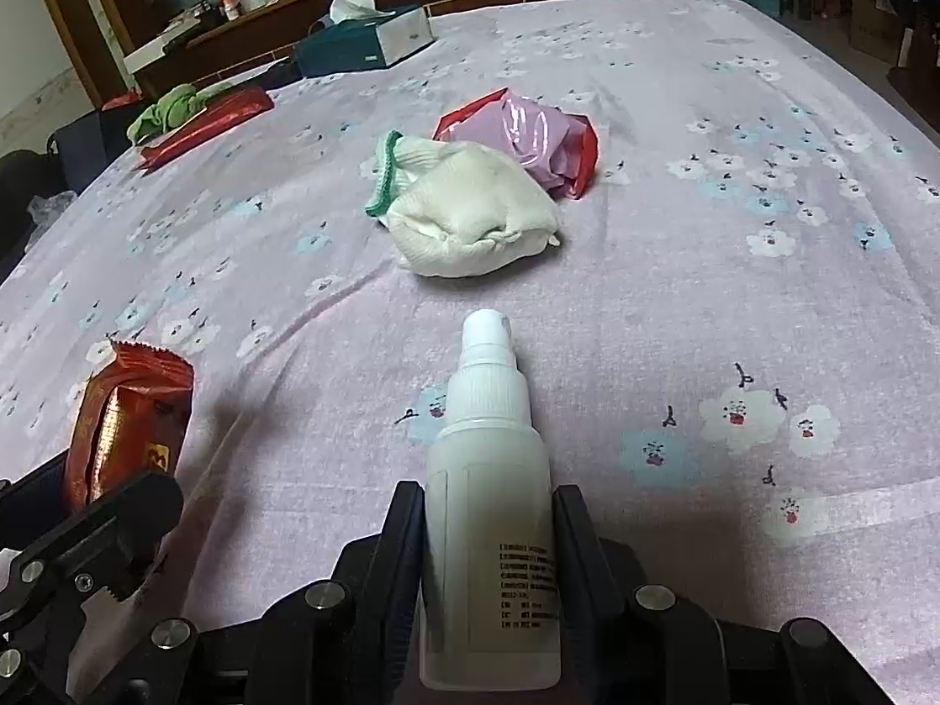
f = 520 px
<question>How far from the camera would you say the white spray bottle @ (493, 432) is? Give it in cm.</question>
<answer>11.4 centimetres</answer>
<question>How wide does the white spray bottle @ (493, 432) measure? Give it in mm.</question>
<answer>27 millimetres</answer>
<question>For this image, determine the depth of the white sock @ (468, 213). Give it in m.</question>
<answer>0.166 metres</answer>
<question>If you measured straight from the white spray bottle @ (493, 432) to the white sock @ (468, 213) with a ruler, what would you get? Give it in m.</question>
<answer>0.084 metres</answer>
